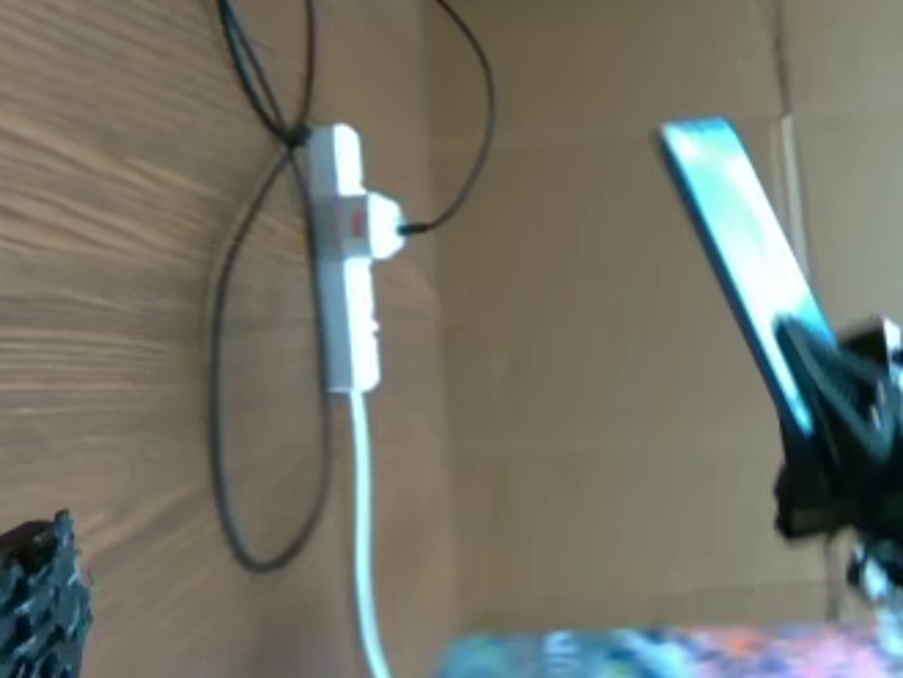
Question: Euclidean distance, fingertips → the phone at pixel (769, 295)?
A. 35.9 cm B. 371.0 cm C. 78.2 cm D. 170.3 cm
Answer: A. 35.9 cm

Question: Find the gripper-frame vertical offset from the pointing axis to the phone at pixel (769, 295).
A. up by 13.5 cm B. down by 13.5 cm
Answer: B. down by 13.5 cm

